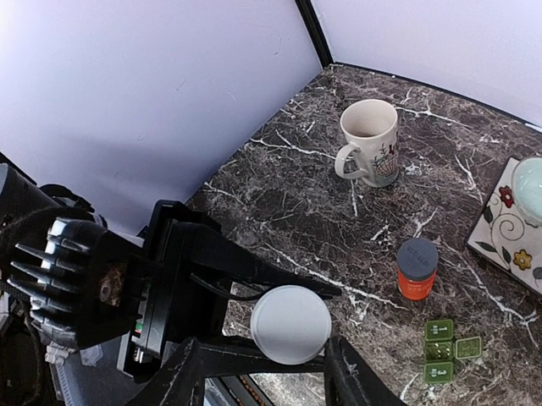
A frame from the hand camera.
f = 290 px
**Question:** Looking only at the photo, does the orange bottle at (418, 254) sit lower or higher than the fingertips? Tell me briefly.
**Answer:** The orange bottle at (418, 254) is higher in the photo.

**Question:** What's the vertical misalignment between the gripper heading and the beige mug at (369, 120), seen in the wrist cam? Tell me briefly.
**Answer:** 1.8 cm up in the wrist view.

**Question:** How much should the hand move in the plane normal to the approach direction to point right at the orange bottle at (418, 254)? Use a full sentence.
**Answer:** It's 18.3 cm to the right and 9.9 cm down in the gripper's frame.

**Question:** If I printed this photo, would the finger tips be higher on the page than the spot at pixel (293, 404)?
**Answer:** Yes.

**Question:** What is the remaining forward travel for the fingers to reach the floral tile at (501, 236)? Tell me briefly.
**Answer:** 22.6 cm from the fingertips.

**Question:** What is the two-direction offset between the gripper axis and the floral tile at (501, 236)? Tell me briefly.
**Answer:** You'd move 36.8 cm to the right and 10.6 cm down.

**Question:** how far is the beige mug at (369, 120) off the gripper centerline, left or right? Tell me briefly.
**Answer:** 17.6 cm to the right, approximately.

